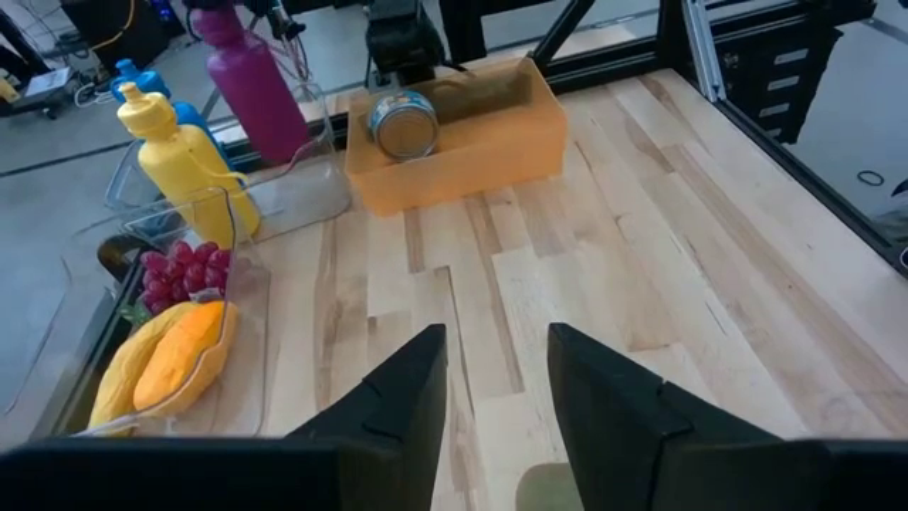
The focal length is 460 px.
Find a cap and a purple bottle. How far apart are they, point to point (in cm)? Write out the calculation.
Cap: at (146, 114), depth ≈ 44.3 cm
Purple bottle: at (244, 71), depth ≈ 50.3 cm
Difference in the image plane ≈ 9.4 cm
Depth difference = 50.3 - 44.3 = 6.0 cm
Total distance = √(difference in the image plane² + depth difference²) = √(9.4² + 6.0²) = 11.2 cm
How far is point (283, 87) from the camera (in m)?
0.54
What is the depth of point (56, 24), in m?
3.78
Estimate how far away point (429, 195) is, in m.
0.54
